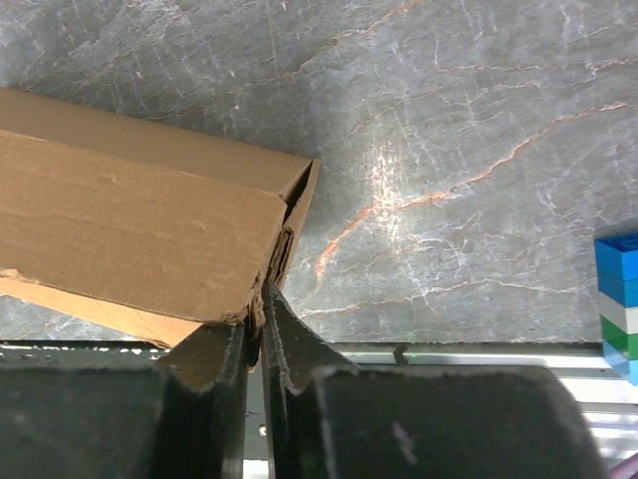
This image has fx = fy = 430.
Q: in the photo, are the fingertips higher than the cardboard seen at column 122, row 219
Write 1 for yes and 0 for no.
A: 0
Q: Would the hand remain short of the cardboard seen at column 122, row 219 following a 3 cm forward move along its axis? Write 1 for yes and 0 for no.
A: 0
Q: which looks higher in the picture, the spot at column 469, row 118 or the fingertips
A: the spot at column 469, row 118
